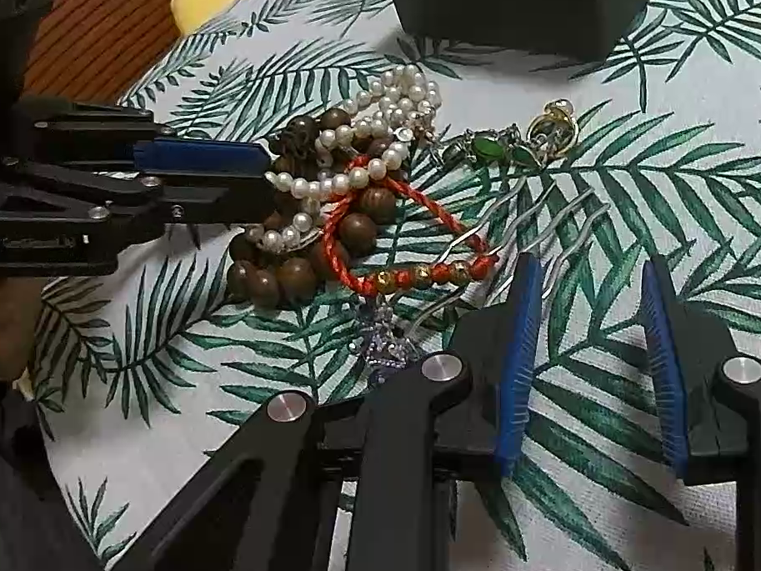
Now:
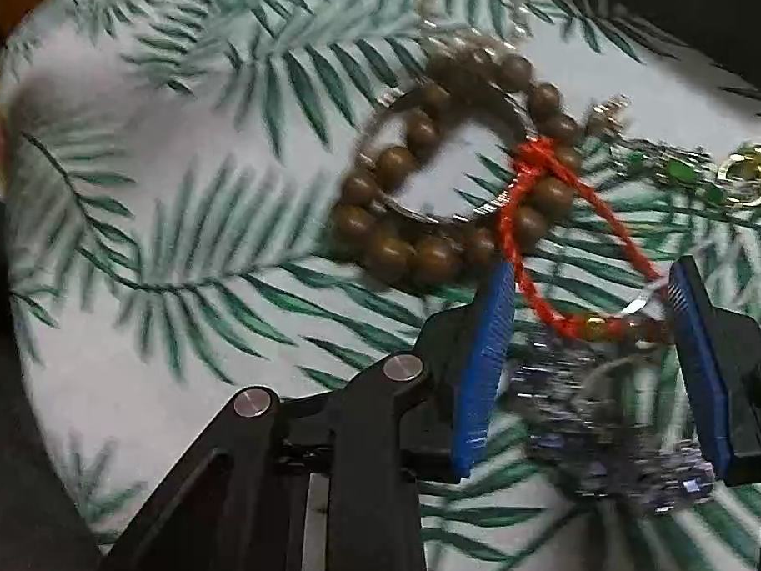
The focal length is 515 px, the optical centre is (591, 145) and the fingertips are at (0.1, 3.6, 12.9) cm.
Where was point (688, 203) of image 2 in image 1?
[502, 172]
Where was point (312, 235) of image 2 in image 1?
[222, 291]
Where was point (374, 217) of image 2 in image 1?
[251, 262]
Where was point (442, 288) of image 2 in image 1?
[310, 298]
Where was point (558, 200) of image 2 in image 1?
[380, 201]
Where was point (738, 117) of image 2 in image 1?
[549, 87]
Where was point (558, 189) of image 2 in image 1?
[378, 193]
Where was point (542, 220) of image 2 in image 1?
[369, 221]
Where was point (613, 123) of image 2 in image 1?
[426, 131]
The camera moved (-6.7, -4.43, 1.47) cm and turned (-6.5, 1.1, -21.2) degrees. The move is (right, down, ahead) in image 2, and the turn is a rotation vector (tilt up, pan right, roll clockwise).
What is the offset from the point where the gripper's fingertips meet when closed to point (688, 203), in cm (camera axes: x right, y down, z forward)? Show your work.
In image 1: (502, 172)
Lens distortion: small
Corrected for the turn = (502, 172) rotated by (6.5, -1.1, 21.2) degrees = (499, 79)
Parallax in x = 499 - 688 = -189 px
Pixels from centre = 499 - 591 = -92 px
Depth = (focal length * move right - pixels from centre * move ahead) / parallax = (515 * (-6.7) - (-92) * 1.47) / (-189) = (-3450.5 - (-135.24)) / (-189) = -3315.26 / (-189) = 17.5 cm
Right of the camera = (x - centre x) * depth / focal length = (688 - 591) * 17.5 / 515 = 3.3 cm
Down from the camera = (y - centre y) * depth / focal length = (203 - 145) * 17.5 / 515 = 2.0 cm
Offset = (right, down, depth) - fingertips = (3.3, 2.0, 17.5) - (0.1, 3.6, 12.9) = (3.2, -1.6, 4.6) cm
Between the fingers? no
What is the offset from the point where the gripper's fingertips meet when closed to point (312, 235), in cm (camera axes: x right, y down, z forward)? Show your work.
In image 1: (222, 291)
Lens distortion: noticeable, but triangulation still works here
Corrected for the turn = (222, 291) rotated by (6.5, -1.1, 21.2) degrees = (193, 88)
Parallax in y = 88 - 235 = -147 px
Pixels from centre = 88 - 145 = -57 px
Depth = (focal length * move down - pixels from centre * move ahead) / parallax = (515 * (-4.43) - (-57) * 1.47) / (-147) = (-2281.45 - (-83.79)) / (-147) = -2197.66 / (-147) = 15.0 cm
Right of the camera: about -9.2 cm
Down from the camera: about 3.0 cm
Offset = (right, down, depth) - fingertips = (-9.2, 3.0, 15.0) - (0.1, 3.6, 12.9) = (-9.3, -0.6, 2.1) cm
Between the fingers? no
